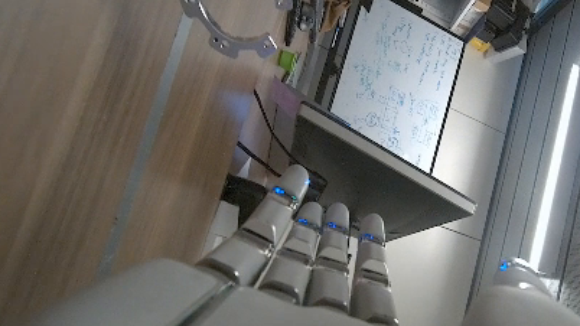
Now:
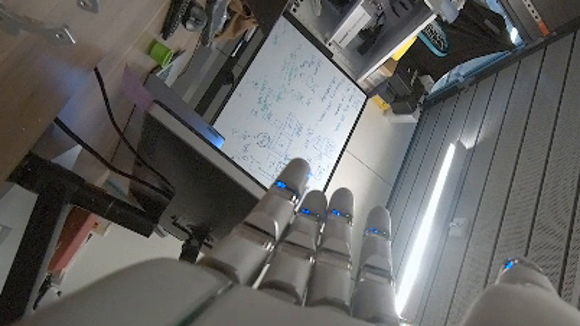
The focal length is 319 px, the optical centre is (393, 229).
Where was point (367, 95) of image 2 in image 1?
[464, 41]
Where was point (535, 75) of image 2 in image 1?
out of view
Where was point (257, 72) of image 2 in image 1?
[355, 55]
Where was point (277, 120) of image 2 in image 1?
[381, 96]
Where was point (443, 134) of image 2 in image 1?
[560, 56]
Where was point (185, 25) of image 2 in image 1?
[300, 26]
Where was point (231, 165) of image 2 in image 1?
[372, 145]
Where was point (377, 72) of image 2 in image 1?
[471, 11]
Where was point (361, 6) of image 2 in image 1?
out of view
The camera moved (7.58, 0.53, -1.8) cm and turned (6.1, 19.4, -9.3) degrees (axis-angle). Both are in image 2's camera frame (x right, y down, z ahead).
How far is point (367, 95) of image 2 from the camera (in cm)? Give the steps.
Match in image 1: (464, 41)
Lens distortion: small, but non-square pixels can throw off triangulation
Estimated depth ≈ 243.6 cm
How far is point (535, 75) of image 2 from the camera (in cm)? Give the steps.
Match in image 1: out of view, so can't triangulate
Estimated depth ≈ 218.2 cm
